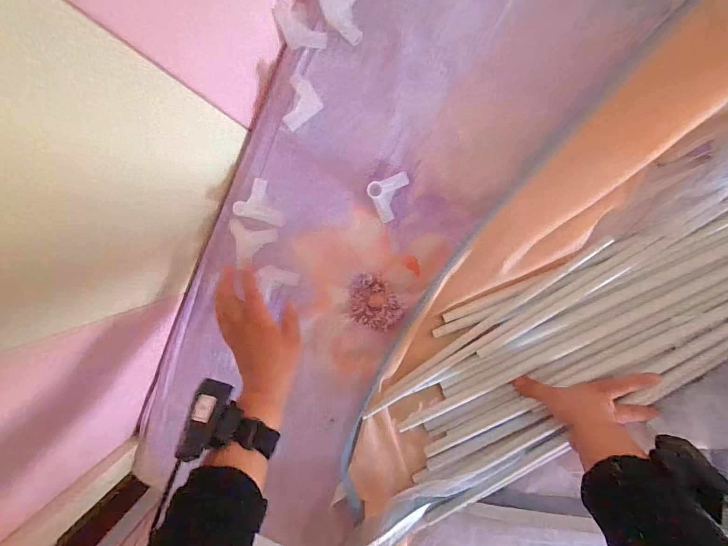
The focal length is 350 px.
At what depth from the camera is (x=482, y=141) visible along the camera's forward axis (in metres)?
0.45

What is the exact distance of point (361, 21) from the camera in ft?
1.42

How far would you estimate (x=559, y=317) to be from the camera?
46.0 centimetres

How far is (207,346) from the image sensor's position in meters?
0.50

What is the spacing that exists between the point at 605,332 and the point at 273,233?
0.46 meters

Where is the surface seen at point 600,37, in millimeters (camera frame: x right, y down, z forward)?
(283, -282, 424)

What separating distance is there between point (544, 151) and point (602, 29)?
0.16 metres

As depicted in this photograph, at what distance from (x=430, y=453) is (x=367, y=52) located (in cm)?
54.4

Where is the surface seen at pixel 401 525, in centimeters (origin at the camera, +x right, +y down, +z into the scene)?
(5.2, 34.5, 48.3)

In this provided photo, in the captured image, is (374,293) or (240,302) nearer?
(240,302)

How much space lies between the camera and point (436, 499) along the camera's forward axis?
1.653 feet

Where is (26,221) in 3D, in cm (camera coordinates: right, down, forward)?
(-26.2, -4.0, 27.5)

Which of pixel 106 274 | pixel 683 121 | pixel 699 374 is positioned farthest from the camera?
pixel 699 374

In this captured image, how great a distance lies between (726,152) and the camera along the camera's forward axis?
415 mm

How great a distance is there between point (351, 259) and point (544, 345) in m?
0.28

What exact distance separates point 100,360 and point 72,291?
0.09 meters

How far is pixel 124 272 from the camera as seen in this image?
0.38 metres

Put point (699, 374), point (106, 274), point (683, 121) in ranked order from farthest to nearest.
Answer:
1. point (699, 374)
2. point (683, 121)
3. point (106, 274)

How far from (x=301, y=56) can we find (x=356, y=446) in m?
0.53

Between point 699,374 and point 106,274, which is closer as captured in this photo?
point 106,274

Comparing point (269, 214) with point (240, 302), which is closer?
point (240, 302)

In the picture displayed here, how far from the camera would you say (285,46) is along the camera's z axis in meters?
0.46

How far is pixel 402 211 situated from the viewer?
46.4 cm
